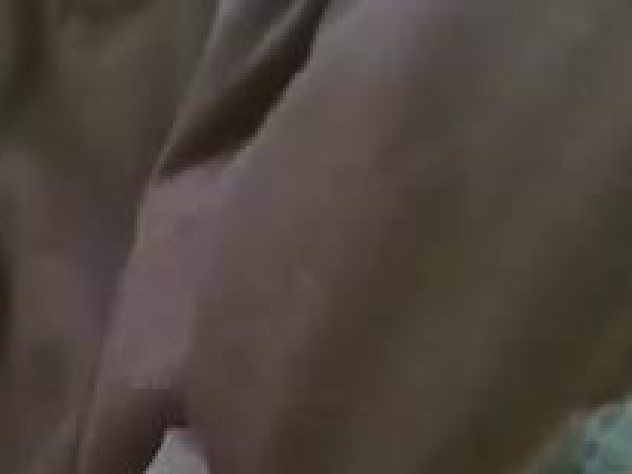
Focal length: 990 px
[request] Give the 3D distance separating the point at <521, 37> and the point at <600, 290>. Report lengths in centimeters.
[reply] 2.5
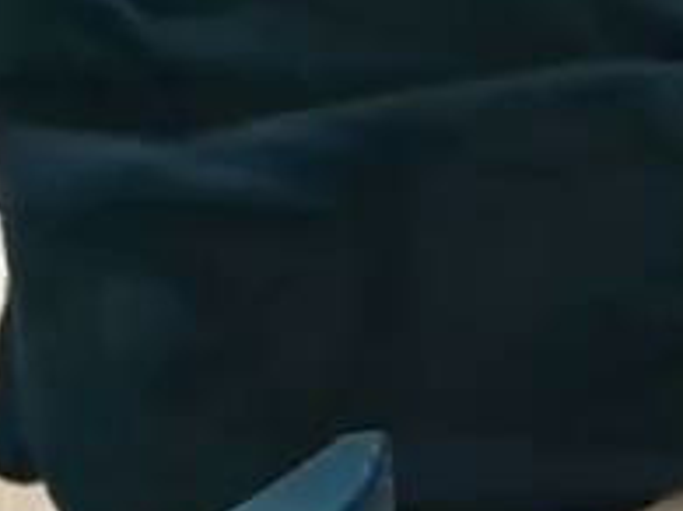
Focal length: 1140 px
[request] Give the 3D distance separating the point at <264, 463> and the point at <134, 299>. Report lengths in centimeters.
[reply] 5.3
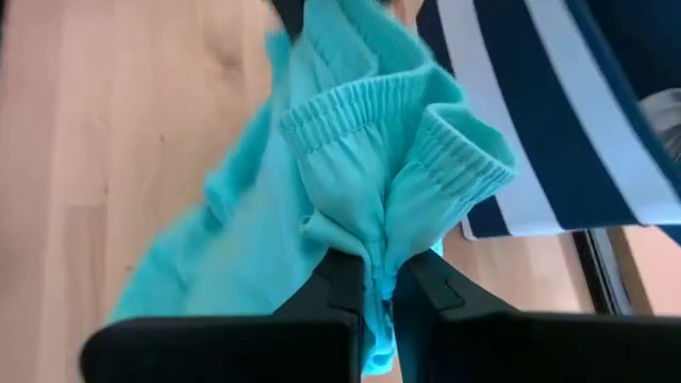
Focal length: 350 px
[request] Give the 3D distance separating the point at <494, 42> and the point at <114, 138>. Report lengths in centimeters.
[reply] 39.9
